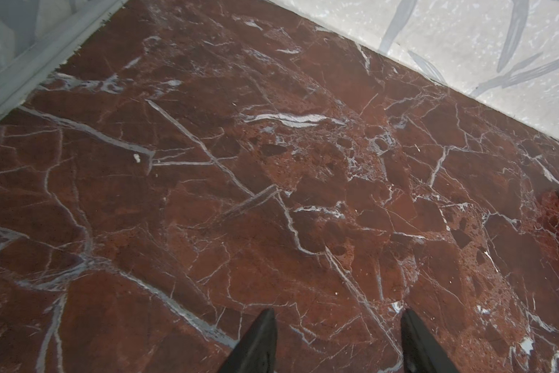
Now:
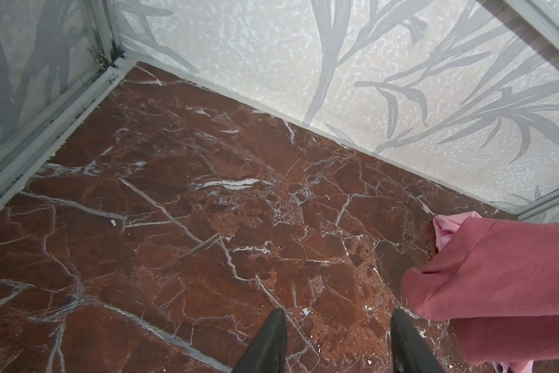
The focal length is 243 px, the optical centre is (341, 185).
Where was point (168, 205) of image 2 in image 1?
[208, 140]
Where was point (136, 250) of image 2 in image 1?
[166, 199]
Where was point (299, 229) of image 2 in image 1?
[381, 188]
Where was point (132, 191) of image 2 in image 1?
[163, 118]
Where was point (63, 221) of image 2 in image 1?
[71, 151]
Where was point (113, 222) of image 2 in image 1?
[137, 158]
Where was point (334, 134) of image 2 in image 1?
[419, 67]
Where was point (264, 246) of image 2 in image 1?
[336, 208]
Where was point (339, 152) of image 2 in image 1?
[429, 89]
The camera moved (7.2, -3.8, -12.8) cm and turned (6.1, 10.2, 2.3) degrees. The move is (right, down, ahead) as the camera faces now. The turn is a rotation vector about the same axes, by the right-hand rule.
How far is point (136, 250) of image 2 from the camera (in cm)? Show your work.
Match in image 1: (166, 199)
Lens distortion: small
Without the rotation = (166, 199) rotated by (-6.1, -10.2, -2.3) degrees = (88, 239)
Shift in x = 88 − 136 = -48 px
Pixels from centre = 88 − 341 = -253 px
Depth = (focal length × move right − pixels from centre × move ahead) / shift = (243 × 7.2 − (-253) × (-12.8)) / (-48) = (1749.6 − 3238.4) / (-48) = -1488.8 / (-48) = 31.0 cm
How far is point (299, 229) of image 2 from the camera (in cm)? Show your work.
Match in image 1: (381, 188)
Lens distortion: small
Without the rotation = (381, 188) rotated by (-6.1, -10.2, -2.3) degrees = (338, 213)
Shift in x = 338 − 299 = 39 px
Pixels from centre = 338 − 341 = -3 px
Depth = (focal length × move right − pixels from centre × move ahead) / shift = (243 × 7.2 − (-3) × (-12.8)) / 39 = (1749.6 − 38.4) / 39 = 1711.2 / 39 = 43.9 cm
